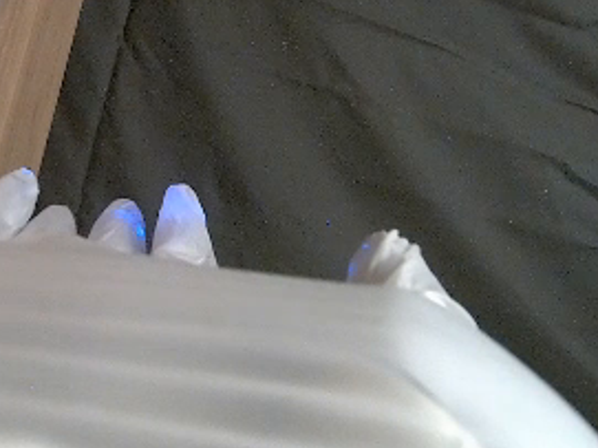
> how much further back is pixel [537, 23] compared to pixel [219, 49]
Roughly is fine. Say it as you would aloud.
Fifteen centimetres
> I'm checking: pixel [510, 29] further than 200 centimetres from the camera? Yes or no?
No
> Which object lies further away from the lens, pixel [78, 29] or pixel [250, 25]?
Pixel [250, 25]
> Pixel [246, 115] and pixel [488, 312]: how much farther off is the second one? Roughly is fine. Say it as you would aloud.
Ten centimetres
